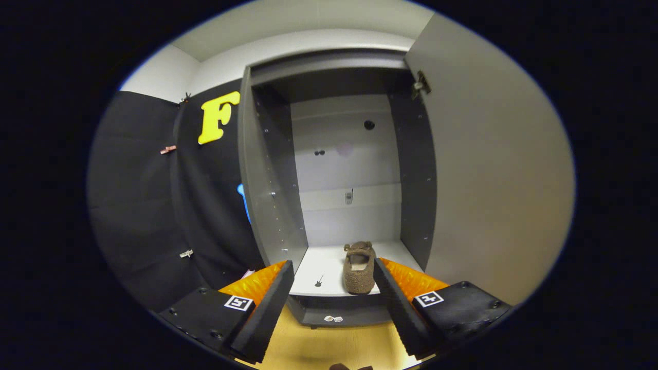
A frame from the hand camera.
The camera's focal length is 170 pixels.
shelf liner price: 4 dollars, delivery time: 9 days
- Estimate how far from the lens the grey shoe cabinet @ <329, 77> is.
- approximately 12.6 inches
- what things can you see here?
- there's an open grey cabinet, a brown shoe, black cloth with clips, a yellow letter f and two orange and black gripper fingers.
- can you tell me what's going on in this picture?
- a gripper with orange and black fingers is facing an open grey cabinet that has a brown shoe sitting on its white shelf, with black cloth hanging on the left.
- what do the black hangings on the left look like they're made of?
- some kind of fabric
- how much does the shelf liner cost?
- the shelf liner costs 4 dollars.
